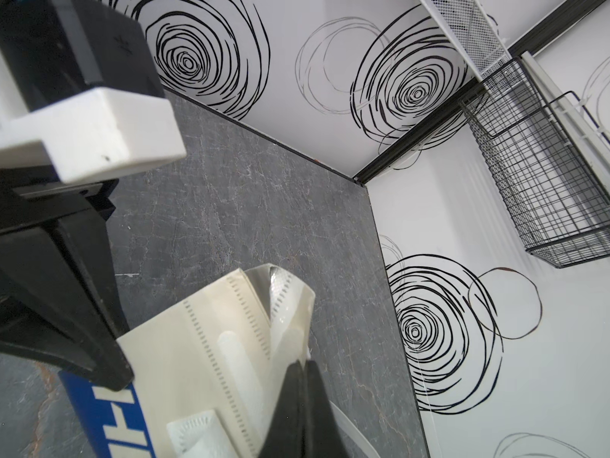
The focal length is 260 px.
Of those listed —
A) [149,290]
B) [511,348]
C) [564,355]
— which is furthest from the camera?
[511,348]

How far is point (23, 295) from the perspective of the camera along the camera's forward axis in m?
0.101

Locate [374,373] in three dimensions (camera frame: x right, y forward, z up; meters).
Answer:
(0.132, 0.492, -0.257)

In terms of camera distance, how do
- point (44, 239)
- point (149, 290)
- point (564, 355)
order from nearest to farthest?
point (44, 239) < point (149, 290) < point (564, 355)

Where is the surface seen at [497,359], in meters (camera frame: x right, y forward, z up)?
(0.360, 0.483, -0.227)

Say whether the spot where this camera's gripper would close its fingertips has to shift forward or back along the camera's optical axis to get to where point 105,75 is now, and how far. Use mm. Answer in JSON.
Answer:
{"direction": "back", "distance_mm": 27}

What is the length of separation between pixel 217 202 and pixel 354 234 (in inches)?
13.44

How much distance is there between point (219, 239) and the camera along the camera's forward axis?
15.95 inches

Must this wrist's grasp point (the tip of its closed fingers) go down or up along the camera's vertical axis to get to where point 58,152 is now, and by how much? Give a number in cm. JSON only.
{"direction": "up", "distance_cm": 7.1}

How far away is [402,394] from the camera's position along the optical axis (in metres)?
0.518

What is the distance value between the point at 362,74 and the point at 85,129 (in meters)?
0.587

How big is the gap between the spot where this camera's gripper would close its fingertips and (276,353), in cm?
1.6

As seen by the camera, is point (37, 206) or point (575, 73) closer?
point (37, 206)

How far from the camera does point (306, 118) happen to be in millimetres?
624

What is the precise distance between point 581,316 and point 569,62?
0.433 m

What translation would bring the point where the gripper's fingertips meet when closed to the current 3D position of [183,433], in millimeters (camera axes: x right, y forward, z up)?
(-58, 28, -42)

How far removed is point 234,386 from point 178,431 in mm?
43

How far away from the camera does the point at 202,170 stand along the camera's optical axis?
1.432 ft

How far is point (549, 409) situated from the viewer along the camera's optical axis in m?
0.418

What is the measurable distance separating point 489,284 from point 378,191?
14.23 inches

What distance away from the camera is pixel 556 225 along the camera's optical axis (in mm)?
435

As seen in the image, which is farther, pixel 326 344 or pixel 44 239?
pixel 326 344

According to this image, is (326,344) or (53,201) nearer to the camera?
(53,201)

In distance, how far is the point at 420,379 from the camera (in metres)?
0.572

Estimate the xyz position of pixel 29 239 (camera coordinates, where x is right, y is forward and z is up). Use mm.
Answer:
(-112, 103, -4)

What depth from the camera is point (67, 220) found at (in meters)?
0.119

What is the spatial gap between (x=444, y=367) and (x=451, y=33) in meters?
0.584
